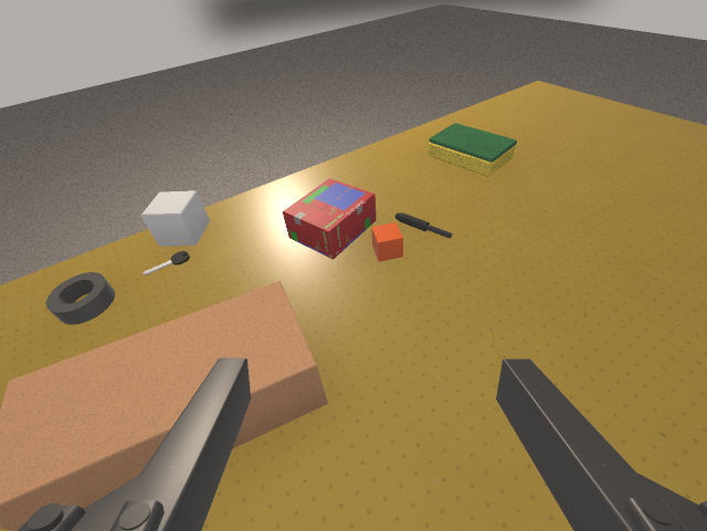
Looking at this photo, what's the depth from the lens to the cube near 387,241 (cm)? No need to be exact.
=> 36 centimetres
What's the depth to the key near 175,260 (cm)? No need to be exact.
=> 40 centimetres
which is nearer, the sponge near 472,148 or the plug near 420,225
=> the plug
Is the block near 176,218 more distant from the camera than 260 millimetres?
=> yes
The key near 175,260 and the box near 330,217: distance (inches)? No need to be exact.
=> 7 inches
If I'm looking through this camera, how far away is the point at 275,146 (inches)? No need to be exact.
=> 93 inches
